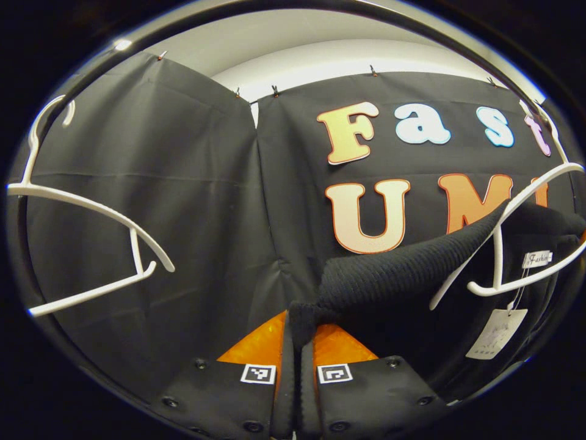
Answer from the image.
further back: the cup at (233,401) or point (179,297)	Cup not visible
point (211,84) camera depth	69.7 centimetres
